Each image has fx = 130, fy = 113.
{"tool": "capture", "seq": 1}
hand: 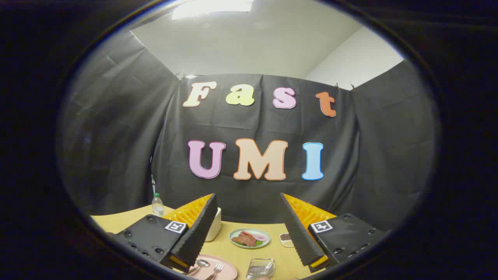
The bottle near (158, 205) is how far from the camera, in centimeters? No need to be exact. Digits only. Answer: 42
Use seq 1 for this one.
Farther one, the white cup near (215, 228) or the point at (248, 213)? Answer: point at (248, 213)
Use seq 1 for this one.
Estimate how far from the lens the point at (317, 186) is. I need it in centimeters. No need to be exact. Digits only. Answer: 75
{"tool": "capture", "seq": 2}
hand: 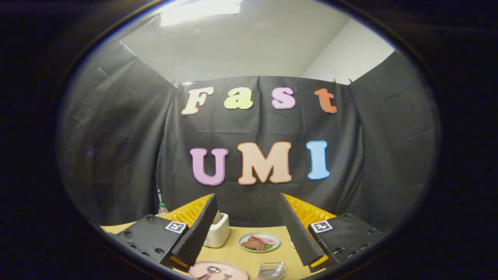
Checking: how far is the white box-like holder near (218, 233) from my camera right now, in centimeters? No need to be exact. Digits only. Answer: 39
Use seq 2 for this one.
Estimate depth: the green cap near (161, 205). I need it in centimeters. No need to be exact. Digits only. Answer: 43
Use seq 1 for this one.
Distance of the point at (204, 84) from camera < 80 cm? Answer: no
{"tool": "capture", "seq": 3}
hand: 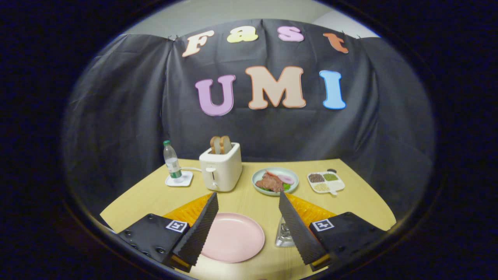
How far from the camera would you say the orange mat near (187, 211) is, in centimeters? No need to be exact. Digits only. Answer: 9
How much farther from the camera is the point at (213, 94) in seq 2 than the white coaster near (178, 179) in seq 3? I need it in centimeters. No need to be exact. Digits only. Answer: 52
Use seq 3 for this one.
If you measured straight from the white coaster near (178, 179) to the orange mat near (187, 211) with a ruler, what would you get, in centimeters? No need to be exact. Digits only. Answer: 54
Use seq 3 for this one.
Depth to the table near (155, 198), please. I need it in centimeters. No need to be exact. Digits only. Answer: 38
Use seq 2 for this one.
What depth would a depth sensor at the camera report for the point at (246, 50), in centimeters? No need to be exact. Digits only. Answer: 149
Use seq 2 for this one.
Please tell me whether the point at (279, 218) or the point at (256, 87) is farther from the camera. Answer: point at (256, 87)
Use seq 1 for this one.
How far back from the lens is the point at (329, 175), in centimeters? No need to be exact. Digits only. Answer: 75
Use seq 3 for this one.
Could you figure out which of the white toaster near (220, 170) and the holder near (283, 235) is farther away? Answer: white toaster
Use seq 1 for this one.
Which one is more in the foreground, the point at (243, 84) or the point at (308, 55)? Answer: point at (243, 84)
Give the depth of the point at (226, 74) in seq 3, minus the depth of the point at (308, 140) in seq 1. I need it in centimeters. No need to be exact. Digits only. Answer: -16
